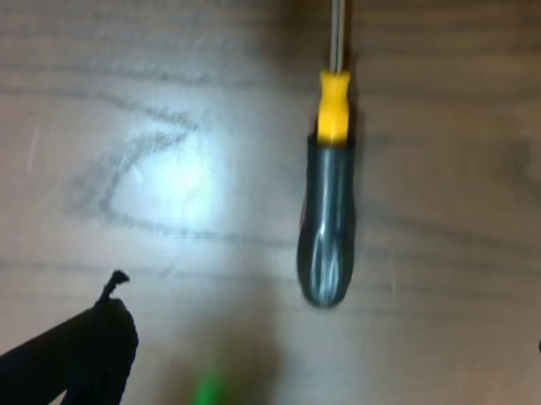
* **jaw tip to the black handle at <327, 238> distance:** 7 centimetres
